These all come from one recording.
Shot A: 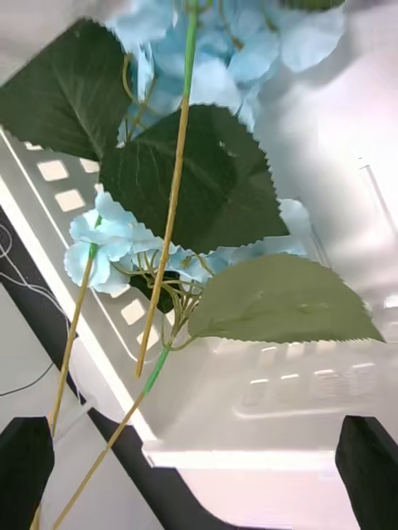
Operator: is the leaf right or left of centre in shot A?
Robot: Right
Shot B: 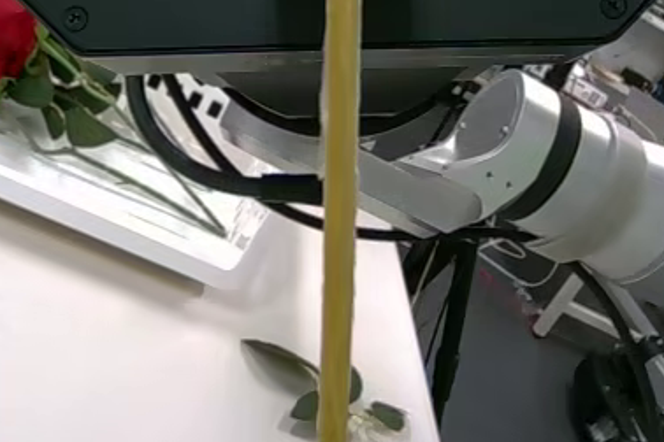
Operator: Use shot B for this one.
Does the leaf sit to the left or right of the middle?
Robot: Left
